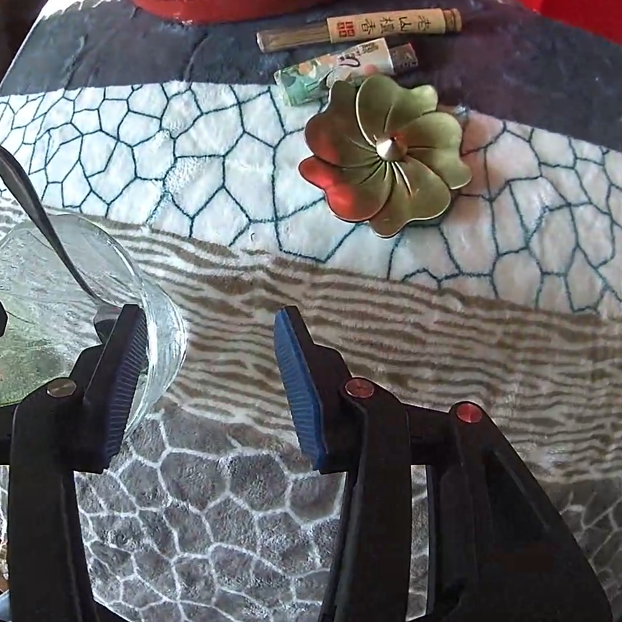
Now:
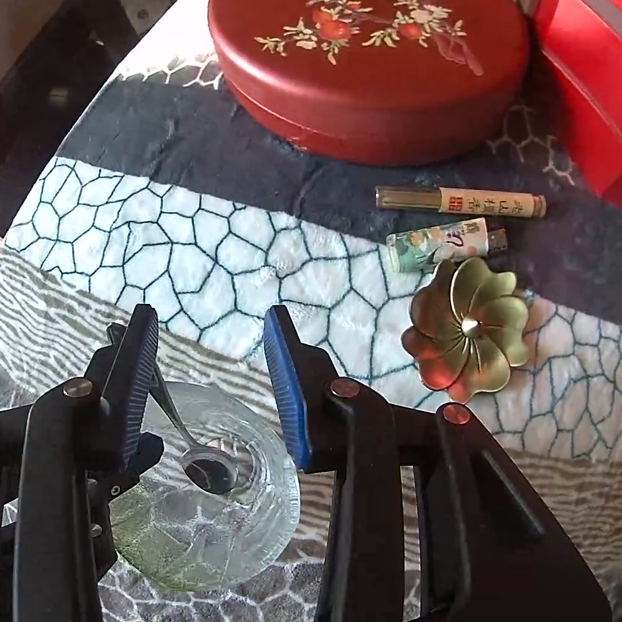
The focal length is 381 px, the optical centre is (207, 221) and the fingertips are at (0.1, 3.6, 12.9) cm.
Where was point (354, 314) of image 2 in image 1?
[248, 156]
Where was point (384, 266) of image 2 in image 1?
[277, 104]
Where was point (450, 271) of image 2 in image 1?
[350, 93]
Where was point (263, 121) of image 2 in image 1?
[151, 9]
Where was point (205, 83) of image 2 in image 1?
out of view
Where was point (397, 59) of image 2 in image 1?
out of view
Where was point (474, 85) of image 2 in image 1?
out of view
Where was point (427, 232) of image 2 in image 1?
[316, 60]
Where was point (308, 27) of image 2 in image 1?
out of view
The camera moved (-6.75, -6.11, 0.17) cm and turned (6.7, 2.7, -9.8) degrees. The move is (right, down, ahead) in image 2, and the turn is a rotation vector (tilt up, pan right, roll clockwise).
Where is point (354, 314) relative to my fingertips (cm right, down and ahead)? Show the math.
Match in image 1: (248, 156)
Lens distortion: too large to triangulate
Depth ≈ 20.2 cm
Right of the camera ≈ 8.4 cm
Down from the camera ≈ 5.3 cm
From the fingertips = (right, down, depth) − fingertips = (8.4, 5.3, 20.2) − (0.1, 3.6, 12.9) = (8.3, 1.7, 7.3) cm
If I closed now, would that point be between the fingertips? no
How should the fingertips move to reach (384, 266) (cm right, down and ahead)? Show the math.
Match in image 1: (277, 104)
Lens distortion: too large to triangulate
Depth ≈ 20.8 cm
Right of the camera ≈ 10.5 cm
Down from the camera ≈ 2.7 cm
From the fingertips = (right, down, depth) − fingertips = (10.5, 2.7, 20.8) − (0.1, 3.6, 12.9) = (10.4, -0.9, 7.9) cm
If I closed now, would that point be between the fingertips? no
